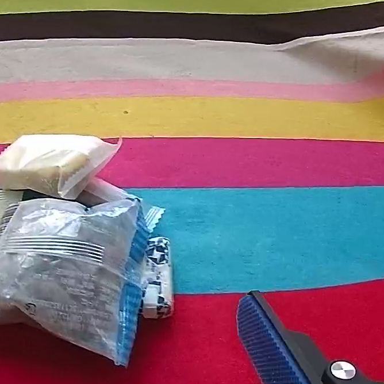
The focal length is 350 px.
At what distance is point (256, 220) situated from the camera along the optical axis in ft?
0.648

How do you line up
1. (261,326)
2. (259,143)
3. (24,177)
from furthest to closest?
(259,143) > (24,177) > (261,326)

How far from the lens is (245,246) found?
18.7 centimetres

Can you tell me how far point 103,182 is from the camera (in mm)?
188

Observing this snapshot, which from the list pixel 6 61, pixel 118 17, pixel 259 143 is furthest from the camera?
pixel 118 17

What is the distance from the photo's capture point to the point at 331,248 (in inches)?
7.49

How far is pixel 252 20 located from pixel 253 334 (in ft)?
1.053

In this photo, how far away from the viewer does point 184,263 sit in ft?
0.582

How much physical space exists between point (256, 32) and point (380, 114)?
143mm

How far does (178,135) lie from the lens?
236 mm

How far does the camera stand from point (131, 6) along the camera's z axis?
325 millimetres

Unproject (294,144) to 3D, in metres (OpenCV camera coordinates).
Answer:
(0.073, -0.033, 0.240)

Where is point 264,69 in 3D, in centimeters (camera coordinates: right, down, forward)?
(6.8, -10.7, 29.6)

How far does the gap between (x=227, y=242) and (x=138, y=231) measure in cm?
5.2

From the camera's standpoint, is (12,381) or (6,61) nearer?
(12,381)

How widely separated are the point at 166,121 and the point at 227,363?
6.39 inches

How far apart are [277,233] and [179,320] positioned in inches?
2.90

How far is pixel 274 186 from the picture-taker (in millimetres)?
215

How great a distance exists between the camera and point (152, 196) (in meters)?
0.203

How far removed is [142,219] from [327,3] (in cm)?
32.6

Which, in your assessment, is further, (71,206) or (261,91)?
(261,91)

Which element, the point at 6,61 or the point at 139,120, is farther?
the point at 6,61

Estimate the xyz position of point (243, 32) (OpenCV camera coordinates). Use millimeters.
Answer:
(57, -156, 324)
